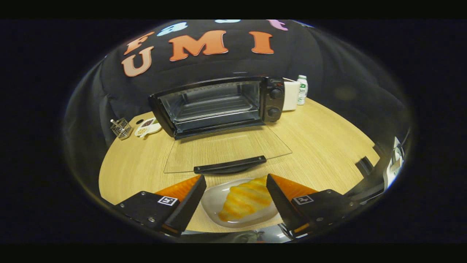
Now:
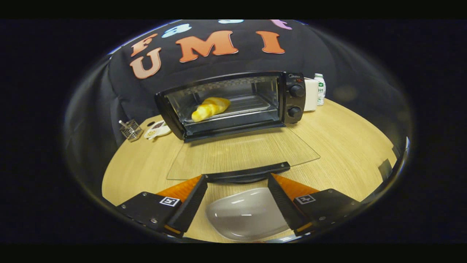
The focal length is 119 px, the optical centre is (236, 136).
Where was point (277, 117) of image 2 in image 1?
[258, 117]
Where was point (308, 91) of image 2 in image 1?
[288, 93]
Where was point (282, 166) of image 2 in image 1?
[260, 159]
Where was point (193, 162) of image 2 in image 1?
[184, 157]
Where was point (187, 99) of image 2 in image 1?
[176, 99]
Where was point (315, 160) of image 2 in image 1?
[290, 154]
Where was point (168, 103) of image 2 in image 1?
[160, 104]
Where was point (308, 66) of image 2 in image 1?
[295, 67]
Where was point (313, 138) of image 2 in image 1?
[290, 135]
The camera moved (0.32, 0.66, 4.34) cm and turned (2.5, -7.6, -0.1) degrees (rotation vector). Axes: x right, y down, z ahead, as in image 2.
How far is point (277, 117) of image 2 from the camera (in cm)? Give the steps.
In image 1: (258, 117)
Lens distortion: small
With the camera's turn undone = (258, 117) rotated by (-2.5, 7.6, 0.1) degrees = (275, 122)
Disparity in y = 122 - 117 = 5 px, too small to triangulate
Depth: about 31.8 cm
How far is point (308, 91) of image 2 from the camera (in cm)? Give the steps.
In image 1: (288, 93)
Lens distortion: too large to triangulate
Depth: about 35.1 cm
